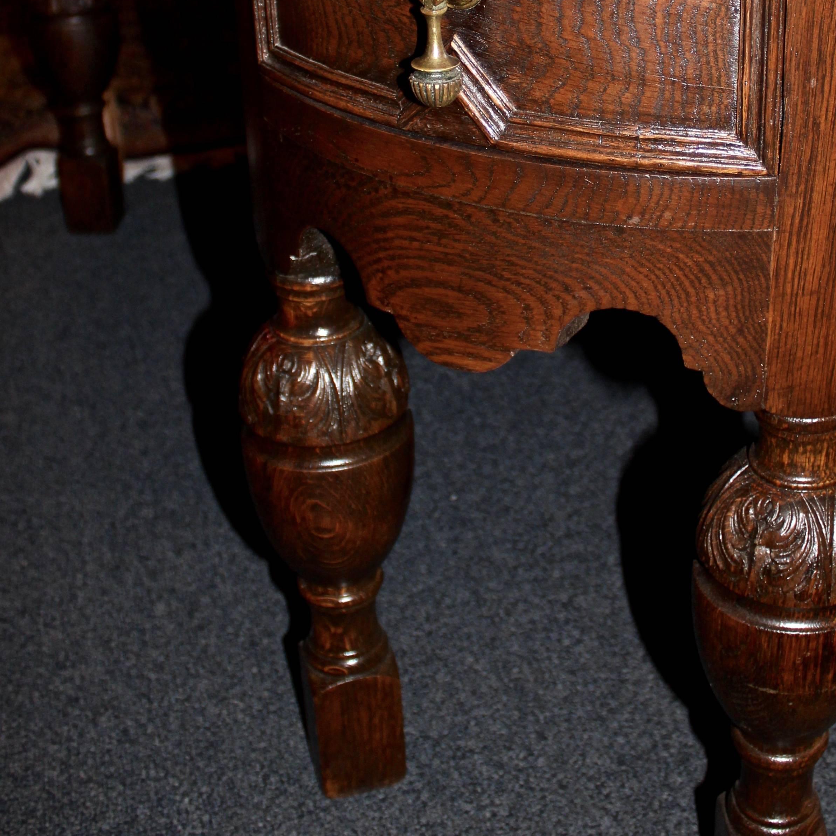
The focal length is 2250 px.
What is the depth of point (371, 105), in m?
1.080
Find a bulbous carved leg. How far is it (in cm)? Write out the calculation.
Position in the image: (334, 504)
Opposite edges: (308, 230), (360, 787)
Span in pixels = sqrt((360 - 308)^2 + (787 - 230)^2) = 559 px
True span ≈ 30.7 cm
Depth = focal length * true span / span in pixels = 2250 * 30.7 / 559 = 123.6 cm
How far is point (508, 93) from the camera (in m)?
1.032
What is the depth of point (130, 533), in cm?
157.2
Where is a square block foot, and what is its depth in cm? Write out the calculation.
Position in the image: (354, 727)
Opposite edges: (349, 677), (363, 789)
Span in pixels = sqrt((363 - 349)^2 + (789 - 677)^2) = 113 px
True span ≈ 6.5 cm
Depth = focal length * true span / span in pixels = 2250 * 6.5 / 113 = 129.4 cm
